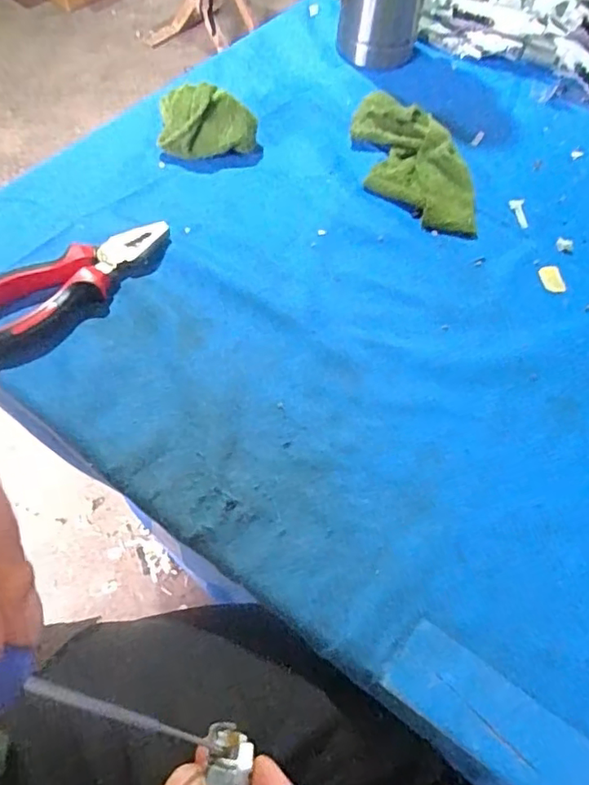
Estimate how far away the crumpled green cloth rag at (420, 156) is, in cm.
50.7
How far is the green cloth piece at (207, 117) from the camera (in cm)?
50.0
